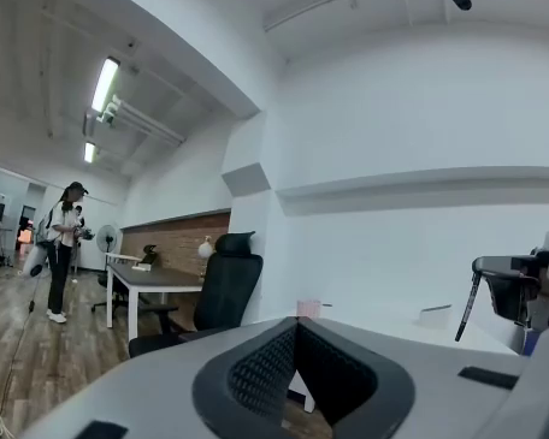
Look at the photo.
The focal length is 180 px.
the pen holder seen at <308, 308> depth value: 0.57 m
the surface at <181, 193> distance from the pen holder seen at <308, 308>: 2.38 m
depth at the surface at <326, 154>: 1.13 m
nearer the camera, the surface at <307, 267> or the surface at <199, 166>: the surface at <307, 267>
